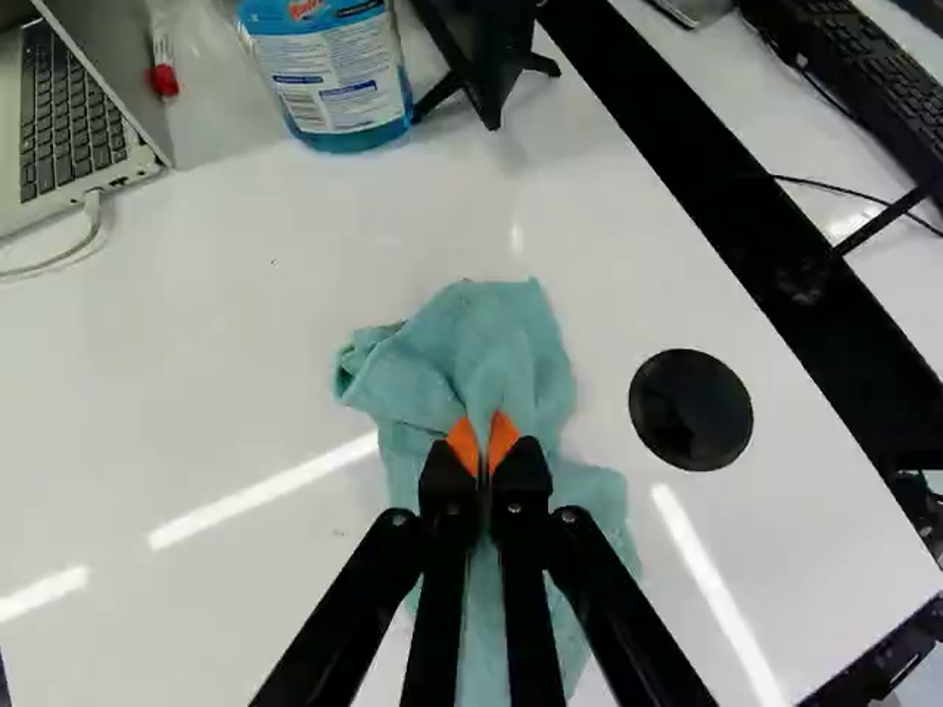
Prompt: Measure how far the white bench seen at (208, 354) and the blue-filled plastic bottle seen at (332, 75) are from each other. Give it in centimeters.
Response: The distance is about 22.6 cm.

